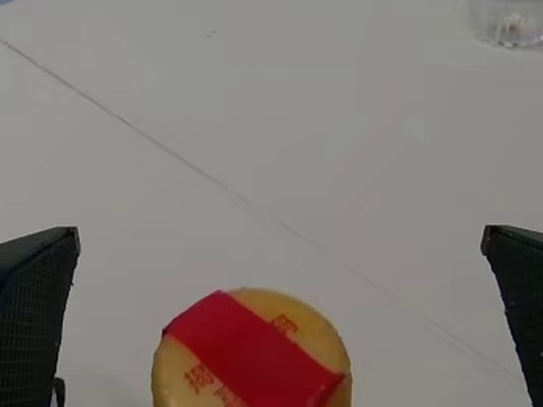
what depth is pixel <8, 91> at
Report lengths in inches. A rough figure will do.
Approximately 19 inches

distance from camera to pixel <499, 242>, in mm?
Approximately 103 millimeters

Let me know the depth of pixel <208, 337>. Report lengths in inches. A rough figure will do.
Approximately 4 inches

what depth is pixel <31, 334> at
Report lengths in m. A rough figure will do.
Approximately 0.08 meters

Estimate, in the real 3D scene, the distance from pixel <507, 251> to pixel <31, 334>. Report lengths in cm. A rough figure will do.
Approximately 7 centimeters

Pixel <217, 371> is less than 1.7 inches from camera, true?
No

